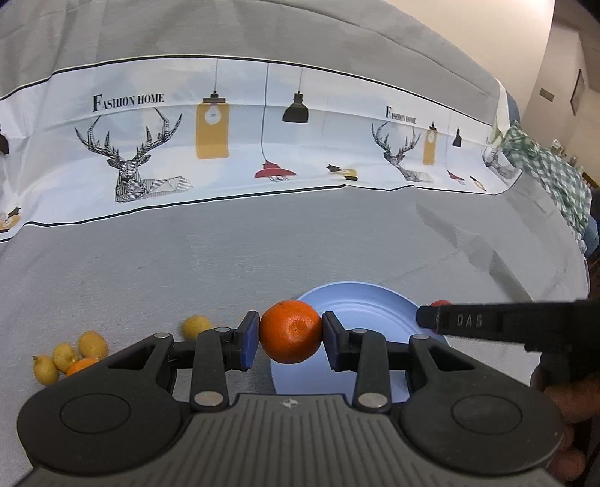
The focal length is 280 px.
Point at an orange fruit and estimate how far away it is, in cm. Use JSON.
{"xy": [290, 330], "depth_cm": 13.5}
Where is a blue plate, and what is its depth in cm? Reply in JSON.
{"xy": [361, 305], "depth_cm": 30.9}
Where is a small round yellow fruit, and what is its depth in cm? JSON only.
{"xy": [92, 345], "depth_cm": 18.5}
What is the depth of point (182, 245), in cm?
32.6
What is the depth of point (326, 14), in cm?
41.9
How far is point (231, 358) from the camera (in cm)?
9.7
